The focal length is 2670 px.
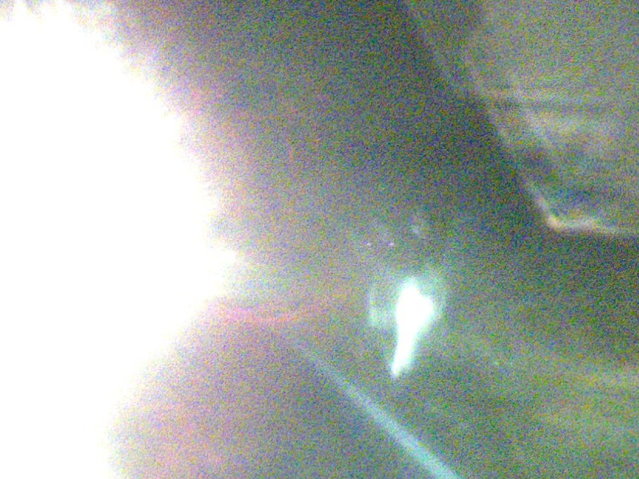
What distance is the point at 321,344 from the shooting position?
33.0 metres

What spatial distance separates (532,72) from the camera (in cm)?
4193

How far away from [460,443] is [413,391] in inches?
173

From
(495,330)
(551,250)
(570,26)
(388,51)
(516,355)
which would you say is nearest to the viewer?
(516,355)

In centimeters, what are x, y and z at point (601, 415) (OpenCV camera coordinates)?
(206, 128, 1958)

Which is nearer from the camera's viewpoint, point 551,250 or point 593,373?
point 593,373

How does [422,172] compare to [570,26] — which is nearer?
[570,26]

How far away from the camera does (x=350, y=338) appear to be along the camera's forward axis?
32.1m

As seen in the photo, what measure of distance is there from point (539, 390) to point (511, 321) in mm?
4873

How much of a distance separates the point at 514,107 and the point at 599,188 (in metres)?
14.6

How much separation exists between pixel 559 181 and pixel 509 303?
2.82 m

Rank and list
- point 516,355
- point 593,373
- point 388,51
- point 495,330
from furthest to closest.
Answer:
1. point 388,51
2. point 495,330
3. point 516,355
4. point 593,373

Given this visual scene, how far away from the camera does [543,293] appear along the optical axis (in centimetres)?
2976

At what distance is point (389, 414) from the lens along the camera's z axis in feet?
70.0

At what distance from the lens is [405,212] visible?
57.3 metres

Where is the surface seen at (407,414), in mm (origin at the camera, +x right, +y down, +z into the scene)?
(698, 1376, 21169)

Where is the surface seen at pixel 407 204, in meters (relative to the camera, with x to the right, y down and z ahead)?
(1.87, -0.73, 56.86)

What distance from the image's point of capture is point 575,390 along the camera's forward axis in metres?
23.3

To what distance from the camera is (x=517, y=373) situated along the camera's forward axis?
83.7 feet

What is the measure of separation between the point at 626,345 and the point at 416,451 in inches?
256

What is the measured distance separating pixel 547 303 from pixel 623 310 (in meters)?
3.83

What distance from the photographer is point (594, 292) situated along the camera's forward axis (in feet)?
87.9
